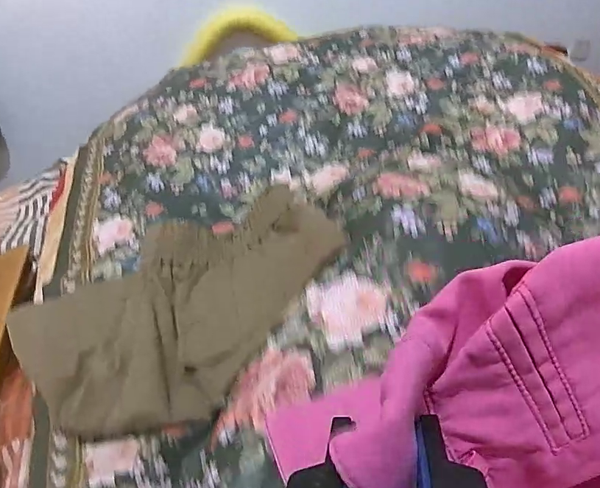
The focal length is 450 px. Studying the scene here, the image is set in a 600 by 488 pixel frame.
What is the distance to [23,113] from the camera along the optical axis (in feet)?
4.284

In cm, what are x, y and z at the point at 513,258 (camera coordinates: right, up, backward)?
(15.6, -0.7, -30.7)

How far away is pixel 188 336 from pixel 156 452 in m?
0.109

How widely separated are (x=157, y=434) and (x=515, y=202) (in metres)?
0.362

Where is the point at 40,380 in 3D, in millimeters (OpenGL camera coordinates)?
(-237, -107, -343)

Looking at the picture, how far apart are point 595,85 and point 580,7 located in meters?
1.318

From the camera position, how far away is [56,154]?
1.430 meters

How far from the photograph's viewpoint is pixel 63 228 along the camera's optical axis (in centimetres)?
54.7

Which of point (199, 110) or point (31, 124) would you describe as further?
point (31, 124)

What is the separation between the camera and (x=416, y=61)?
0.595 metres

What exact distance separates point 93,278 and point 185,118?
269 mm

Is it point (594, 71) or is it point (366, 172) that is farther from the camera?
point (594, 71)

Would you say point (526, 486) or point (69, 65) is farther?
point (69, 65)

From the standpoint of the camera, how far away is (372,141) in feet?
1.820

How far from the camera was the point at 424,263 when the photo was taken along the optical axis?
306mm

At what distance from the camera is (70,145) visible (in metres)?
1.426

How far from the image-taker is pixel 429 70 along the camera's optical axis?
1.904ft

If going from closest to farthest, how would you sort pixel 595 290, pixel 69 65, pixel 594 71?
pixel 595 290 < pixel 69 65 < pixel 594 71

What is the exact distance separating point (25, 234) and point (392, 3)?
1.236m

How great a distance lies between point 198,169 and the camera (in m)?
0.570

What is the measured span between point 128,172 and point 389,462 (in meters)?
0.559

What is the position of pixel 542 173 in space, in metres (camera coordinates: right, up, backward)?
(0.245, 0.081, -0.418)

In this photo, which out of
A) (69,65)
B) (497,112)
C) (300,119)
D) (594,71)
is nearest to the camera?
(497,112)
